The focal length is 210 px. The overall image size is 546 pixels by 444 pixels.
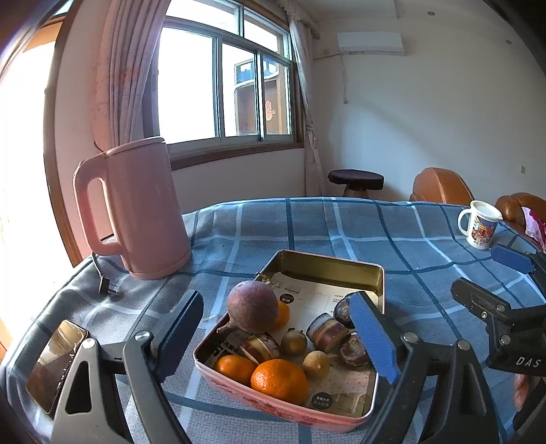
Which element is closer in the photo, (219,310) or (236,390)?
(236,390)

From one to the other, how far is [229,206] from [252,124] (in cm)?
155.8

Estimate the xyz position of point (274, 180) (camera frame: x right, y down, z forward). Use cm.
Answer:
(-0.4, -52.7, 197.0)

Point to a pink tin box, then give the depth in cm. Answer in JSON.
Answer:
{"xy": [372, 273], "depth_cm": 25.7}

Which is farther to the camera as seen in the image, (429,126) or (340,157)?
(340,157)

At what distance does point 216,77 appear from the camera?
1.159 meters

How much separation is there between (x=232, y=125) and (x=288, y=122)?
36.06 inches

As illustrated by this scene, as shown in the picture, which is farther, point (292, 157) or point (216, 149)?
point (292, 157)

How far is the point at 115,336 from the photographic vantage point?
0.191 meters

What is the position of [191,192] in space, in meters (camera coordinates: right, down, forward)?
(-0.512, -0.261, 1.195)

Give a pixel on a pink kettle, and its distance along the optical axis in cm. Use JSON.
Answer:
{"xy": [133, 212], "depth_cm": 27.2}

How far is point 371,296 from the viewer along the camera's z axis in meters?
0.253

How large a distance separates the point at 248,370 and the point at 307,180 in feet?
8.277

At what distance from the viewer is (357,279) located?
0.903ft

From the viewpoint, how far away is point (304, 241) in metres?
0.397

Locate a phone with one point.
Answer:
[56, 364]

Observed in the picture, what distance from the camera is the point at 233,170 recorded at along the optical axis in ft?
4.835

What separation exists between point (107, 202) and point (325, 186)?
254.8cm

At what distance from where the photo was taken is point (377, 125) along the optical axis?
2.036m

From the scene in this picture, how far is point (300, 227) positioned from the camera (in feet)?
1.366
